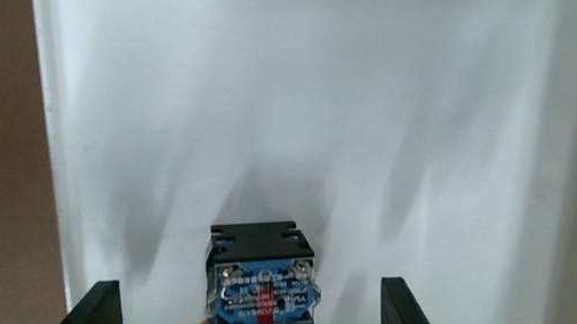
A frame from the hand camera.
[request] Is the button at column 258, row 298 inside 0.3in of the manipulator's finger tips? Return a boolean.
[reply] False
